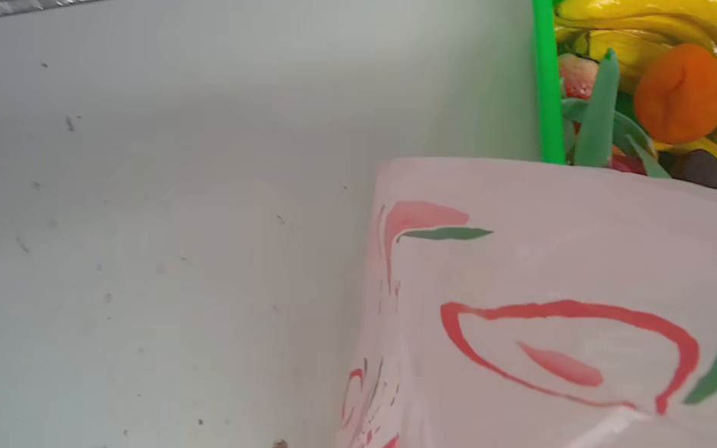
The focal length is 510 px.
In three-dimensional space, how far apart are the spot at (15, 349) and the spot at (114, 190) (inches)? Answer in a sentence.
Measured point to point, the spot at (15, 349) and the spot at (114, 190) are 4.9 in apart.
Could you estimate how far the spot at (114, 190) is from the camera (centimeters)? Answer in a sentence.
From the viewpoint of this photo, the spot at (114, 190) is 42.5 cm away.
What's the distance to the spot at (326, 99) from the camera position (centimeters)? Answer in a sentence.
The distance between the lens and the spot at (326, 99) is 46.9 cm.
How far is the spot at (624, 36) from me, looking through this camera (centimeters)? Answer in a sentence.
The camera sees the spot at (624, 36) at a depth of 45.1 cm.
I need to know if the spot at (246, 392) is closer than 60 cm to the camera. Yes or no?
yes
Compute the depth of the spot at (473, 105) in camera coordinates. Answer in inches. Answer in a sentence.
Looking through the camera, the spot at (473, 105) is about 18.8 in away.
